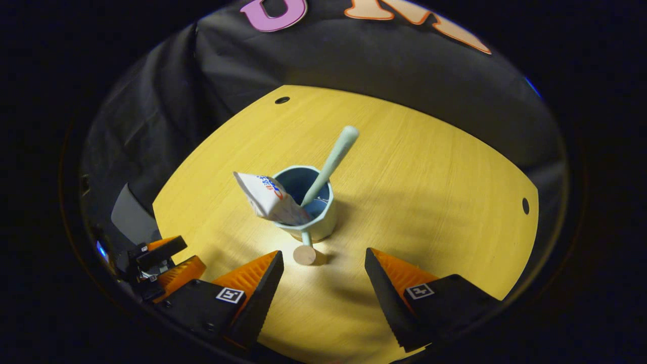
Q: How far back from the lens is the point at (301,93) in cm? Just the number.
A: 46.9
Q: what is distance of the point at (305,111) to the camera
(in cm) Just the number.
A: 39.7
Q: depth from camera for the point at (342,197)
(in cm) Just the number.
A: 26.0
Q: Range to the point at (354,205) in cm? Just the number.
A: 25.0
Q: What is the distance between the camera and the point at (236,133) in cm? Just the number.
A: 39.4
Q: I'm wondering how far the point at (297,114) is from the point at (236,133). (in cm) Just the number.
A: 18.8
